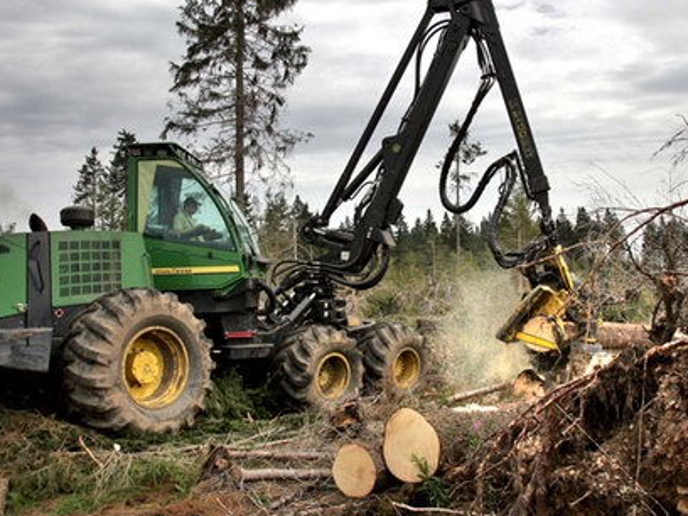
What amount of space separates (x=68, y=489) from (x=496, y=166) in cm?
545

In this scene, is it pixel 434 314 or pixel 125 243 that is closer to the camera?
pixel 125 243

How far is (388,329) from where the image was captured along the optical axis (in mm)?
10509

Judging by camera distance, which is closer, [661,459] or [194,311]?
[661,459]

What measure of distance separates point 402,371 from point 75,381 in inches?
194

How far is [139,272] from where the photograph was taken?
829 cm

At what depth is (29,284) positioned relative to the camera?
7.40 meters

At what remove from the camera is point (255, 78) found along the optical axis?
20366mm

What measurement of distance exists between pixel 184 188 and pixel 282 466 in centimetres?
376

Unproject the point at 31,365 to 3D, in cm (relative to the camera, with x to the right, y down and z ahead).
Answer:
(-258, 89, 684)

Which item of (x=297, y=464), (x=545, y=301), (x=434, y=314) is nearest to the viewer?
(x=297, y=464)

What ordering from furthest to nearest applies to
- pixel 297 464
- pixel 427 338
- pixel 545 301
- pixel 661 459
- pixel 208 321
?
pixel 427 338, pixel 208 321, pixel 545 301, pixel 297 464, pixel 661 459

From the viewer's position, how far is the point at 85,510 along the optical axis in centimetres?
560

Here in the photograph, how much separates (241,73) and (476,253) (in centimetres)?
1362

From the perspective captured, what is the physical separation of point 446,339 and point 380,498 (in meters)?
8.15

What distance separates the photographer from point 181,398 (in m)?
7.64

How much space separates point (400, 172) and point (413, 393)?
3.07 m

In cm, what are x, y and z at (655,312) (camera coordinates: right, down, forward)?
(145, 26, 357)

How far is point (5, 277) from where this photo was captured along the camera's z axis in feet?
23.9

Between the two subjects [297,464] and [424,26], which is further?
[424,26]

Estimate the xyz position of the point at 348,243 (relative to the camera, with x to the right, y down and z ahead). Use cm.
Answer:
(6, -17, 964)

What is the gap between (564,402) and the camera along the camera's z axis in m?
3.81

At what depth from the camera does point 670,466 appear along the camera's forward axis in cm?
316
